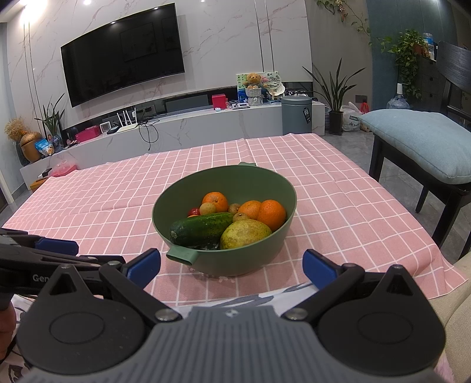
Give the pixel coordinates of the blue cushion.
column 418, row 138
